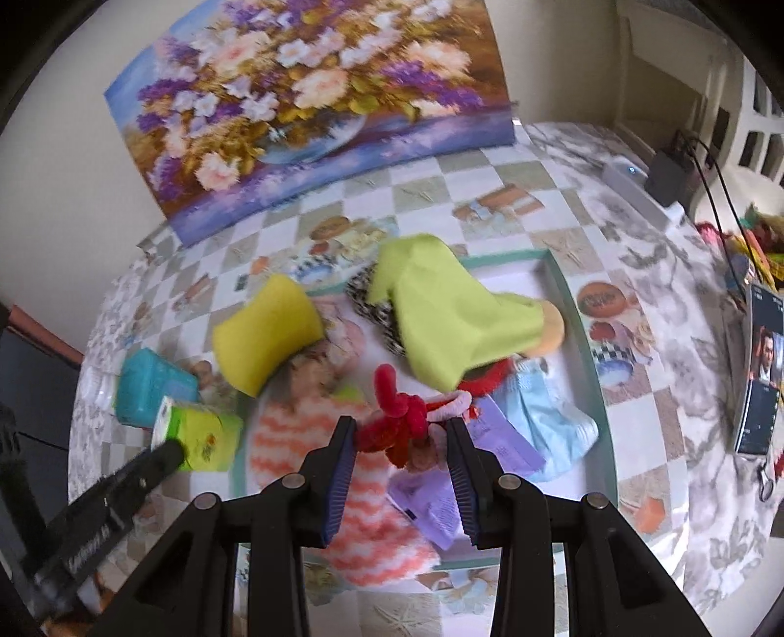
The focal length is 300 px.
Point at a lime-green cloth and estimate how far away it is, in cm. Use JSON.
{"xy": [455, 326], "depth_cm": 20.6}
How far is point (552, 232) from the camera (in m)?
0.27
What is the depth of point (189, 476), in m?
0.26
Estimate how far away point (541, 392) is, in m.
0.20
